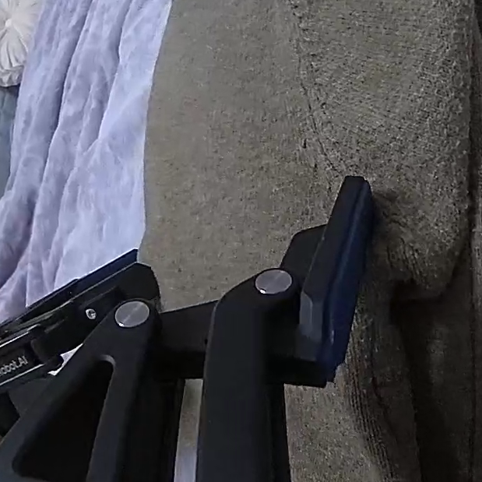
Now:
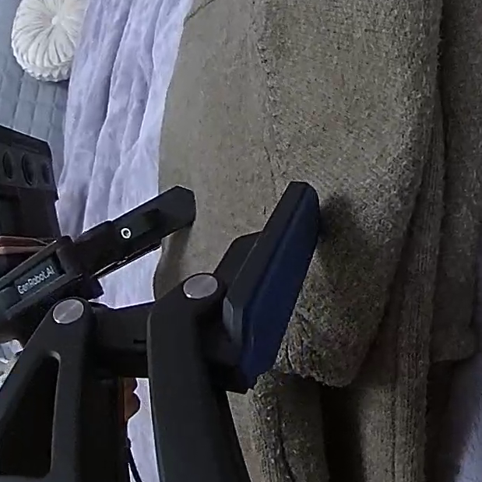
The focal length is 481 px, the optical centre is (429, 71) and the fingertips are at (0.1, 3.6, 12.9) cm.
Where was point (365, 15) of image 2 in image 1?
out of view
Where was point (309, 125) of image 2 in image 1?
[353, 57]
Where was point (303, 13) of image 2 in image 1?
out of view
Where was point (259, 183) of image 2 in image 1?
[293, 118]
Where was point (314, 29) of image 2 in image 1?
out of view
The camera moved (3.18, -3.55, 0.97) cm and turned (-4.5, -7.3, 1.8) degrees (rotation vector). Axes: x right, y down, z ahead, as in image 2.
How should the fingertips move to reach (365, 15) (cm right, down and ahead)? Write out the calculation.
Match in image 1: out of view, so can't triangulate
Depth by eye ~ 13.9 cm
Right of the camera = (x - centre x) * depth / focal length = (365 - 429) * 13.9 / 481 = -1.8 cm
Down from the camera = (y - centre y) * depth / focal length = (15 - 71) * 13.9 / 481 = -1.6 cm
Offset = (right, down, depth) - fingertips = (-1.8, -1.6, 13.9) - (0.1, 3.6, 12.9) = (-1.9, -5.2, 1.0) cm
Between the fingers? no
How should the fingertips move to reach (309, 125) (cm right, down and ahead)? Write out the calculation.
Match in image 1: (353, 57)
Lens distortion: small
Corrected for the turn = (353, 57) rotated by (4.5, 7.3, -1.8) degrees = (414, 21)
Shift in x = 414 - 309 = 105 px
Pixels from centre = 414 - 429 = -15 px
Depth = (focal length * move right - pixels from centre * move ahead) / shift = (481 * 3.18 - (-15) * 0.97) / 105 = (1529.58 - (-14.55)) / 105 = 1544.13 / 105 = 14.7 cm
Right of the camera = (x - centre x) * depth / focal length = (309 - 429) * 14.7 / 481 = -3.7 cm
Down from the camera = (y - centre y) * depth / focal length = (125 - 71) * 14.7 / 481 = 1.7 cm
Offset = (right, down, depth) - fingertips = (-3.7, 1.7, 14.7) - (0.1, 3.6, 12.9) = (-3.8, -1.9, 1.8) cm
Between the fingers? no
